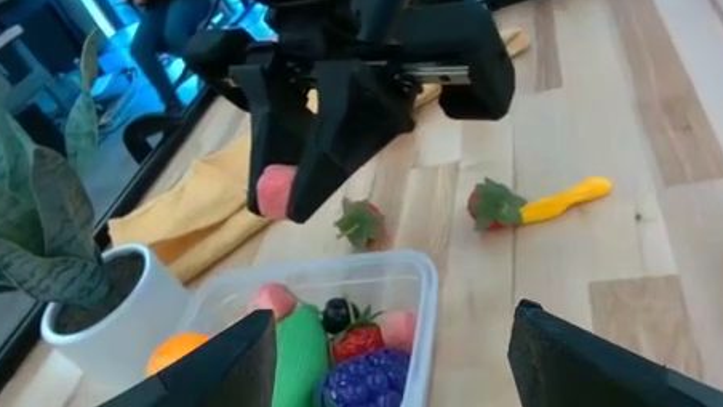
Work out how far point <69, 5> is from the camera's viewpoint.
161.9 inches
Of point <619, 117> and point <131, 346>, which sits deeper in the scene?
point <619, 117>
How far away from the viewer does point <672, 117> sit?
15.4 inches
